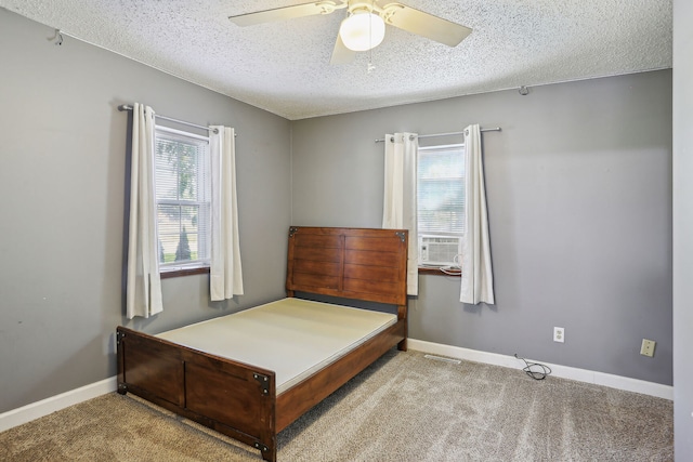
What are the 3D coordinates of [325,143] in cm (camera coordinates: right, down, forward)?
(-23, -97, 405)

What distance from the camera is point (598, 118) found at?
9.36 ft

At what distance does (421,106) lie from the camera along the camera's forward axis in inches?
140

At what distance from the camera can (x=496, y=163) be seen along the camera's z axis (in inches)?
126

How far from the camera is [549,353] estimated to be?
3041mm

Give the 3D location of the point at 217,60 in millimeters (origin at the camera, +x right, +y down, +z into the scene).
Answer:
(-941, -1244, 2660)

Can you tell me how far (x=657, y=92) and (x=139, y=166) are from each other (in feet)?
12.4

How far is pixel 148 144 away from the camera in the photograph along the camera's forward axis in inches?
104

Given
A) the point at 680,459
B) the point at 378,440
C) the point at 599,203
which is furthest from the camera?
the point at 599,203

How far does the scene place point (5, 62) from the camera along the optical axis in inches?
82.6

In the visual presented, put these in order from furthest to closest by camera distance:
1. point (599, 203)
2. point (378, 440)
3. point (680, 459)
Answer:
point (599, 203), point (378, 440), point (680, 459)

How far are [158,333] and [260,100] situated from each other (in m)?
2.28

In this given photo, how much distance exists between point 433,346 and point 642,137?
238cm

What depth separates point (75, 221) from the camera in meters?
2.39

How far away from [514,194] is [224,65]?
8.43ft

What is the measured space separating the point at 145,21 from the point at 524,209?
3.05m

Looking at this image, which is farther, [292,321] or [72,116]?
[292,321]

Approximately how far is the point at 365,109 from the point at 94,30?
234 centimetres

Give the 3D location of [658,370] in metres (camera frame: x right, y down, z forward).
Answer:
(2.28, 1.02, 2.67)

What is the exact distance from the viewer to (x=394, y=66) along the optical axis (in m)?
2.75

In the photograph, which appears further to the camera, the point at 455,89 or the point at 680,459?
the point at 455,89

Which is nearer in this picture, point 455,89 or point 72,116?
point 72,116

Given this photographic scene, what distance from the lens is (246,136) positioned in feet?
11.9
